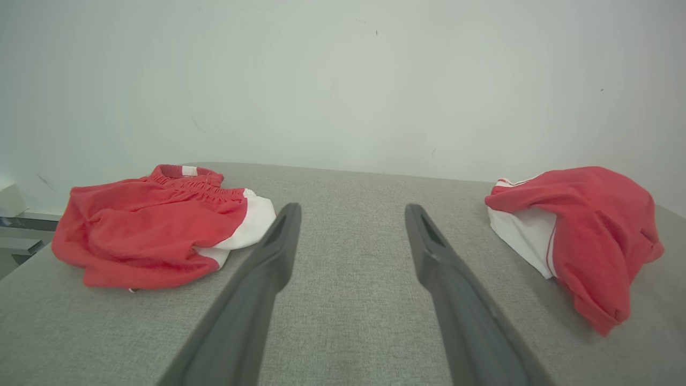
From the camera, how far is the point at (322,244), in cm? 28.4
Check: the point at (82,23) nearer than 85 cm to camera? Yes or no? yes
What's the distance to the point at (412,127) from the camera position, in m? 0.627
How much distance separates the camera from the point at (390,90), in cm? 58.8
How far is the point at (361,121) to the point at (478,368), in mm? 610
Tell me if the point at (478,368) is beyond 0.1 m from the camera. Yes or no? no
